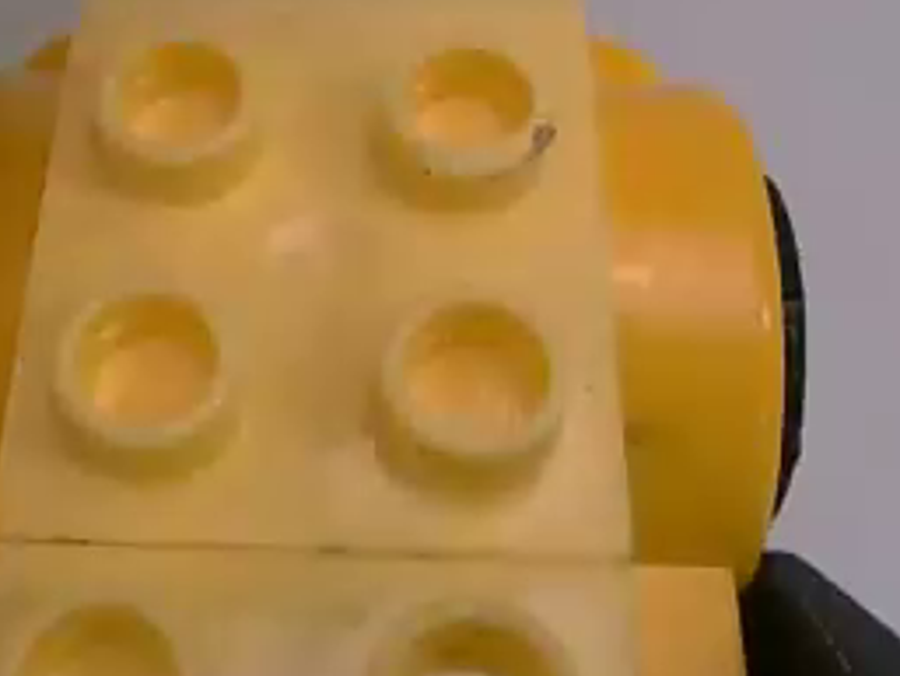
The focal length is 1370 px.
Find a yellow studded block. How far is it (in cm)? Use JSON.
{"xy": [323, 316], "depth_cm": 7.0}
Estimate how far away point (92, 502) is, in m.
0.07
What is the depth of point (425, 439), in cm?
6.4
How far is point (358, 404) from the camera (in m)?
0.07
